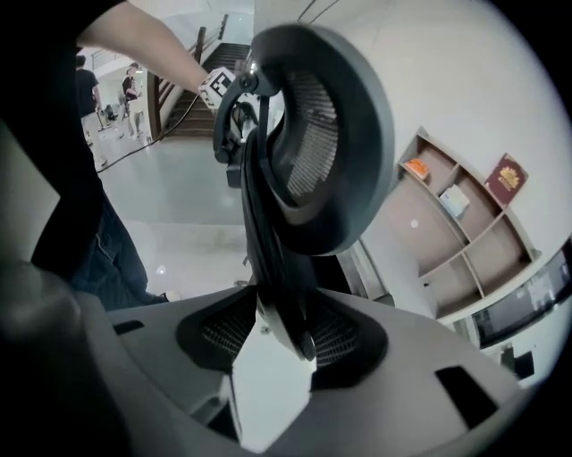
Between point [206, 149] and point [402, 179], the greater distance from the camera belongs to point [206, 149].
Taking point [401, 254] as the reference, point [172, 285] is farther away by 162 mm.
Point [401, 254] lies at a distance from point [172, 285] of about 1600 mm.
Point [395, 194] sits 797 mm from the camera.
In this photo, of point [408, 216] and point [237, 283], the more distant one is point [237, 283].
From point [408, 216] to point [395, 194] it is 192 mm.
